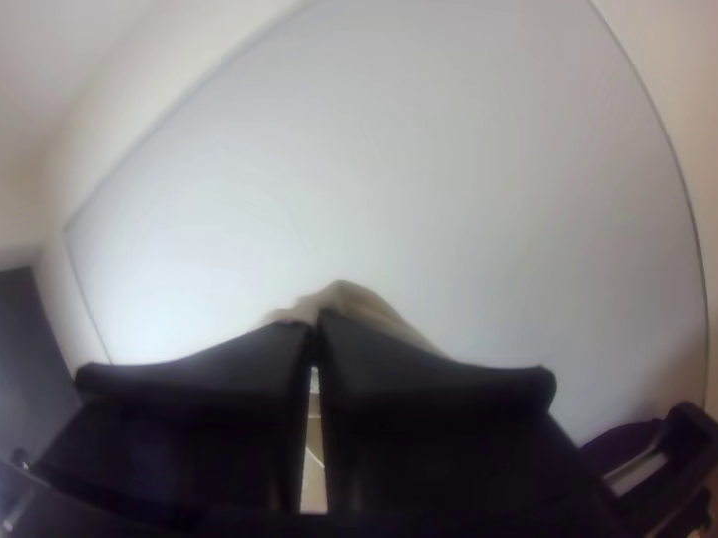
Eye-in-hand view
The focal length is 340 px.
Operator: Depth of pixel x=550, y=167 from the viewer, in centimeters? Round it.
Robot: ~58 cm
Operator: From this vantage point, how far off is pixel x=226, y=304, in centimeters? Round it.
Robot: ~85 cm
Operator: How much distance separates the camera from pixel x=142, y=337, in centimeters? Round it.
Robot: ~99 cm
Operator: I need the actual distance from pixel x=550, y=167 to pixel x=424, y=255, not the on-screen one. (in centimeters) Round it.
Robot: ~32 cm
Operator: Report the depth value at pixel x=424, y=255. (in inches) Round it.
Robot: ~27 in
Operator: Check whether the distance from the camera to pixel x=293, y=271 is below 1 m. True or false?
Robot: true
